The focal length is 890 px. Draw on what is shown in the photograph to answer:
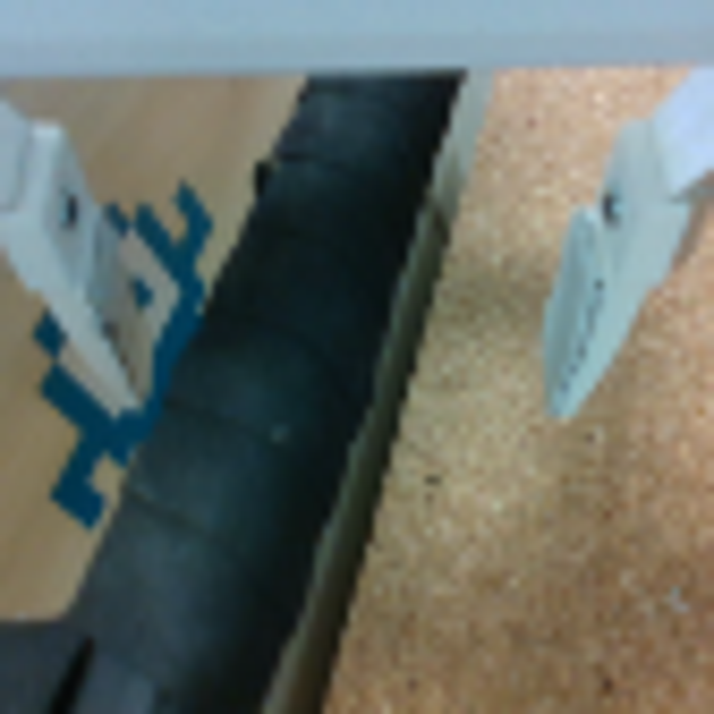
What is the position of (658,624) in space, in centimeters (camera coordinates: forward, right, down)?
(24.7, 8.0, 7.3)

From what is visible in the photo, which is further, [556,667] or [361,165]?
[556,667]

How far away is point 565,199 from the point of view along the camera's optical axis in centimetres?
35.4

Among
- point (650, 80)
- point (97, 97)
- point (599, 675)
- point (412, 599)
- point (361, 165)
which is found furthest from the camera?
point (650, 80)

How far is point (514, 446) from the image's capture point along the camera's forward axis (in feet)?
0.97

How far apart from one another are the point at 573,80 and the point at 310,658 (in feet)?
0.87

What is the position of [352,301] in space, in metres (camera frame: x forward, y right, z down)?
(0.145, -0.002, -0.009)

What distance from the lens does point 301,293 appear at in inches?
5.59

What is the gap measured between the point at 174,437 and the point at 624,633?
168 millimetres

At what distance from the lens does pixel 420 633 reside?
0.27 metres

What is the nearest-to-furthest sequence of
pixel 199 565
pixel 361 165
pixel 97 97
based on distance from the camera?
pixel 199 565, pixel 361 165, pixel 97 97

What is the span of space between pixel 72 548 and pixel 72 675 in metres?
0.09

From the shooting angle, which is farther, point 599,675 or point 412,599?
point 412,599

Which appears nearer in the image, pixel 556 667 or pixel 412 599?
pixel 556 667

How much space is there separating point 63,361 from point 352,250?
0.08 m

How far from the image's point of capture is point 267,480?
4.89 inches

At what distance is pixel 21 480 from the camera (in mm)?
186

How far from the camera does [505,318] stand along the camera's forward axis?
0.33 meters

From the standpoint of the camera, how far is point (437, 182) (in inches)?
15.76

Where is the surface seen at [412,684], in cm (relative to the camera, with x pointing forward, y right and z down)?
(26.0, 1.3, 9.5)

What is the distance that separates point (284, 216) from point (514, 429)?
168 millimetres

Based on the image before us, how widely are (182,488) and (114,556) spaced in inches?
0.49

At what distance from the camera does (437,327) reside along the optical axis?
0.34 metres
